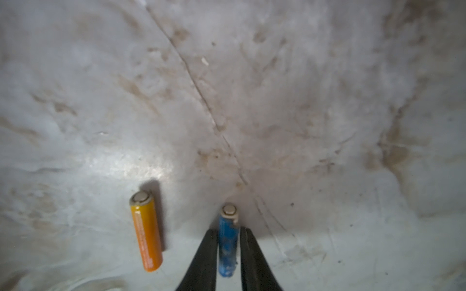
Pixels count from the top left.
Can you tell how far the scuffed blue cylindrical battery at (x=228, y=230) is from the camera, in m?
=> 0.084
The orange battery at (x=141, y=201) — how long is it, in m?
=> 0.043
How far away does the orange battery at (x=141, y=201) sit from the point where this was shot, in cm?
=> 7.6
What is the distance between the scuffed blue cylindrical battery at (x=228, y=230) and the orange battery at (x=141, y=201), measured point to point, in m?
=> 0.045
